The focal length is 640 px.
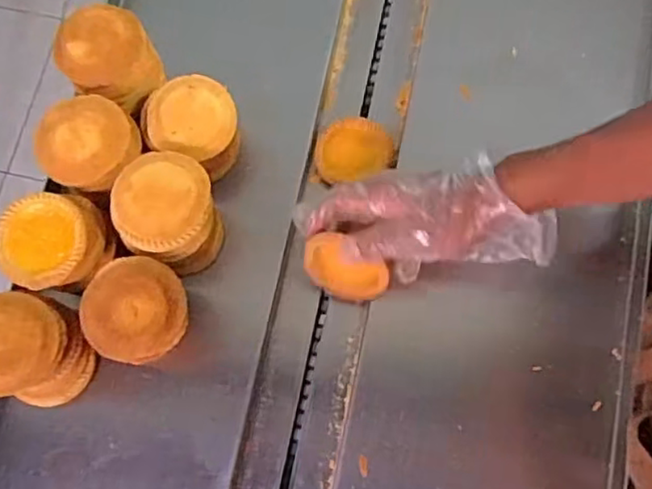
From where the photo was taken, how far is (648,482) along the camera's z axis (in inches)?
17.04

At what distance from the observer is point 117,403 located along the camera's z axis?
1.683 feet

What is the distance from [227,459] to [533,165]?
323 mm

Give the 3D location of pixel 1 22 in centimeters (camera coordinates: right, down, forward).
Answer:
(-76.1, -51.9, 150.4)

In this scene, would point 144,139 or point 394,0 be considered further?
point 394,0

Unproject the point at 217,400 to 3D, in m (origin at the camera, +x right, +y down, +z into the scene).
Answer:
(-0.090, 0.129, 0.530)

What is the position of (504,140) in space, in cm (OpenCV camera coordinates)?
(16.3, -9.5, 58.7)

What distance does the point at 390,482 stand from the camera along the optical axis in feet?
1.65

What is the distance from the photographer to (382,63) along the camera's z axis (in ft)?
2.06

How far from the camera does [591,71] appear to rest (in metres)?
0.58

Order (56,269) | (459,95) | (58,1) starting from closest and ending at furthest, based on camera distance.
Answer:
(56,269) → (459,95) → (58,1)

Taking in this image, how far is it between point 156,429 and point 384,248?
0.24 meters

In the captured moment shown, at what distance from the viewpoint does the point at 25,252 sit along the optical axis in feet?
1.55

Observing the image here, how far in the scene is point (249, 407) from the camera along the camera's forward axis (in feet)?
1.75

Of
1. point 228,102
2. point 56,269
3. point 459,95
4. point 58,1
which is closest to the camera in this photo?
point 56,269

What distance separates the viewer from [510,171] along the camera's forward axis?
44.5 centimetres

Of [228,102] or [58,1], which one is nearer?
[228,102]

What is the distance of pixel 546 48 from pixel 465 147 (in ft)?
0.38

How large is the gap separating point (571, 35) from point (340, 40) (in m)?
0.21

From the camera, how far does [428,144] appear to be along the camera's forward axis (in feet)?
1.95

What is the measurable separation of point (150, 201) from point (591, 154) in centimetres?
31.0

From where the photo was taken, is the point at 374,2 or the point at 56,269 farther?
the point at 374,2

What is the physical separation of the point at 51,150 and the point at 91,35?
9.8cm
